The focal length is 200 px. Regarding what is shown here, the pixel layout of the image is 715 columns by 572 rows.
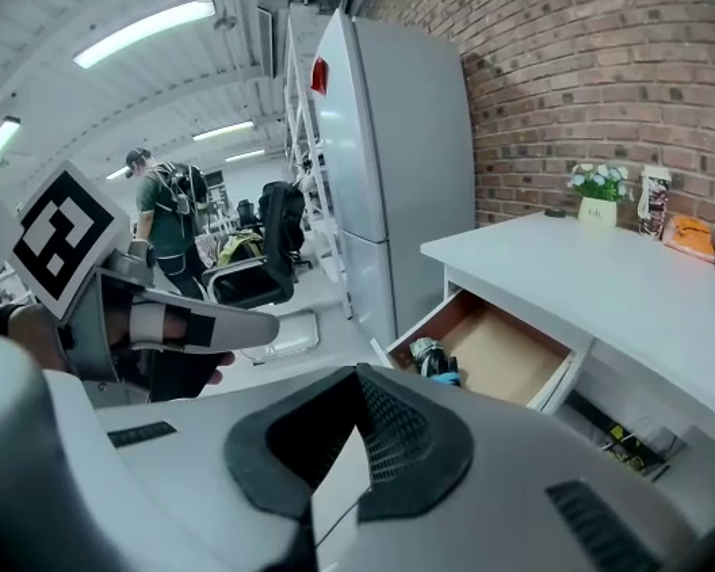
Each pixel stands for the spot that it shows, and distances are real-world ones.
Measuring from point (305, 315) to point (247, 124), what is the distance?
3757mm

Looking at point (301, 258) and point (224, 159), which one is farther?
point (224, 159)

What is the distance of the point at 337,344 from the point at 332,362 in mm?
142

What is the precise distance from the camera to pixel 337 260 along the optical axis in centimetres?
127.5

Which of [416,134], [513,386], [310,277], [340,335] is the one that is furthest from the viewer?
[310,277]

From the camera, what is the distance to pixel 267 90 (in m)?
2.239

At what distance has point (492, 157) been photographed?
686 millimetres

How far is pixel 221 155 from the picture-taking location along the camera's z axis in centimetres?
310.6

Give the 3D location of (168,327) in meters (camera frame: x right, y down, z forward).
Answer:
(-0.102, 0.025, 0.087)

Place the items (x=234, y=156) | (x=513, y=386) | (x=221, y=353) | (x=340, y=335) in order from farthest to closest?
(x=234, y=156) → (x=340, y=335) → (x=513, y=386) → (x=221, y=353)

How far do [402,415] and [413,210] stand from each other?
0.741 meters

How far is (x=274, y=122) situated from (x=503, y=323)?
4.574 m

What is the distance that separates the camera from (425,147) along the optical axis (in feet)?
2.059

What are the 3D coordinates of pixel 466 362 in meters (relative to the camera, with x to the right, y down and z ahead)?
(0.254, 0.183, 0.441)

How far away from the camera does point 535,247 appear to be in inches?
13.32

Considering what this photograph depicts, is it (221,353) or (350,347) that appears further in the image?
(350,347)

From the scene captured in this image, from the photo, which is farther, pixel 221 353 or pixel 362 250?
pixel 362 250

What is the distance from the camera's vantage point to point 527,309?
0.283 m

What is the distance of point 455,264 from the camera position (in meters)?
0.342

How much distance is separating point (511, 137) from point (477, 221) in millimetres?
417

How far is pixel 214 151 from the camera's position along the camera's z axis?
3041 millimetres

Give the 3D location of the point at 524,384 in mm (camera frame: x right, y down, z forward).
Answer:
(337, 206, 333)

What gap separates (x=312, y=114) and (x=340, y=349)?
1395mm
